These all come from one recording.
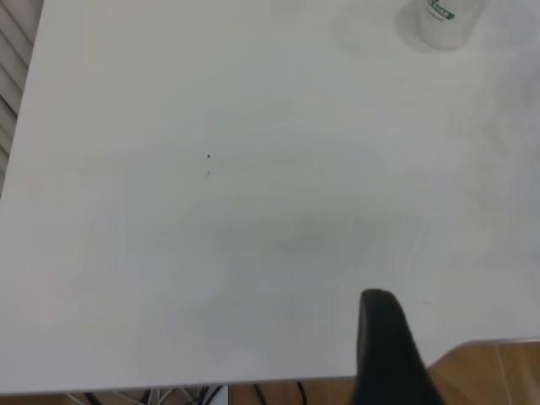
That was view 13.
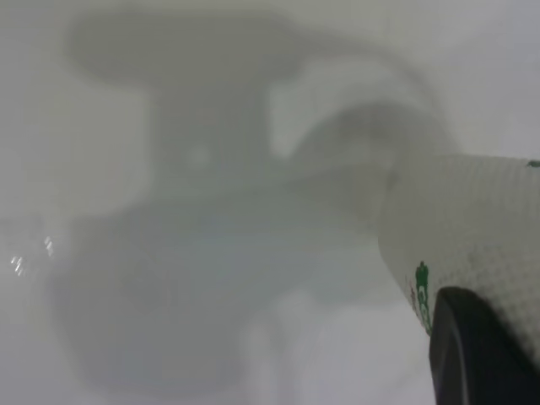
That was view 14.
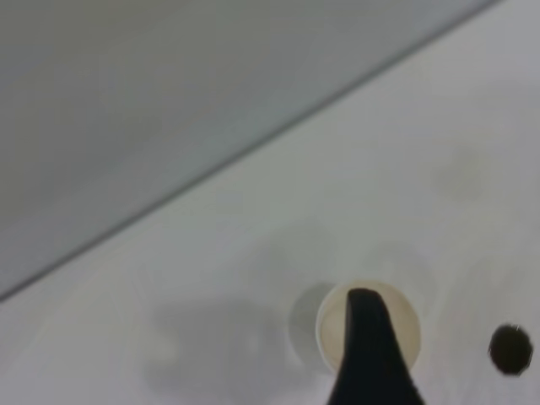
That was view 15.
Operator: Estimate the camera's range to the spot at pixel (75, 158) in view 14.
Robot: 0.231 meters
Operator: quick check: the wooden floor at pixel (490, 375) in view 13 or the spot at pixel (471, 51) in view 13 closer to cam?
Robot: The spot at pixel (471, 51) in view 13
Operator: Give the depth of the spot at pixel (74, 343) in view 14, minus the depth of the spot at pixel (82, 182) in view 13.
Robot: -0.303 meters
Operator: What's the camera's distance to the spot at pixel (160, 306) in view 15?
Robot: 0.537 meters
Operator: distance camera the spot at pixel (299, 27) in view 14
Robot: 0.234 meters
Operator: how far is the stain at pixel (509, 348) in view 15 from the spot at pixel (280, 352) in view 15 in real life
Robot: 0.236 meters
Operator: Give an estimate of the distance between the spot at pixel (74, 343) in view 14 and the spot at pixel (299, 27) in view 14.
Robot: 0.180 meters
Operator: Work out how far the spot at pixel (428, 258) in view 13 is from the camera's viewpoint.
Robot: 0.496 meters
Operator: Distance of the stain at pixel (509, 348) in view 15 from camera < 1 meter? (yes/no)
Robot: Yes
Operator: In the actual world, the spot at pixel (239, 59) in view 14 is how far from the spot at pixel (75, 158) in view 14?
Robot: 0.085 meters
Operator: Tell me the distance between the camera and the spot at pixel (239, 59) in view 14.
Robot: 0.233 meters
